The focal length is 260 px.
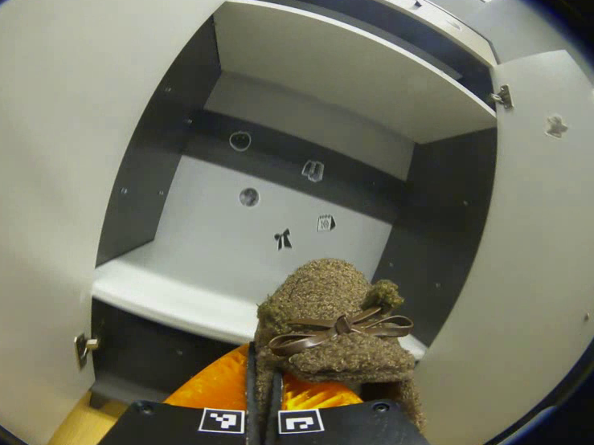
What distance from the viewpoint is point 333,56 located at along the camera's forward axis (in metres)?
0.344

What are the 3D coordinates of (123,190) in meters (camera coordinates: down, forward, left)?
(-0.046, 0.259, 0.209)

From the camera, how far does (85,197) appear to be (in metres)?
0.174

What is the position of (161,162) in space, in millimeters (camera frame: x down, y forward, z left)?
(-114, 367, 219)

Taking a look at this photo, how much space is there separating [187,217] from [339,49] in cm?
46.0

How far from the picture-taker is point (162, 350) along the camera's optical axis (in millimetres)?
358

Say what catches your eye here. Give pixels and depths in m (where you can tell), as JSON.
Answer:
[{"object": "cabinet", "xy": [321, 65], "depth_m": 0.381}, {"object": "held shoe", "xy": [333, 330]}]

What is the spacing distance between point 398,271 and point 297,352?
1.422ft

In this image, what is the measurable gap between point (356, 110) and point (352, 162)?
0.138 meters

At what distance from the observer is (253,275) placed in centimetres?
54.2

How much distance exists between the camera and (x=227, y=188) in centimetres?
49.7

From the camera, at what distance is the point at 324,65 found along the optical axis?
37.8cm

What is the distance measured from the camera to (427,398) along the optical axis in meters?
0.244

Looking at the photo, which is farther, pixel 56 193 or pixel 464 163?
pixel 464 163

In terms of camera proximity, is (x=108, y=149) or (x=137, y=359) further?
(x=137, y=359)

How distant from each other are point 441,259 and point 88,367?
0.569 m

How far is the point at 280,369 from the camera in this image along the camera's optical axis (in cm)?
9.9

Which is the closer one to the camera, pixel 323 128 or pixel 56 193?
pixel 56 193
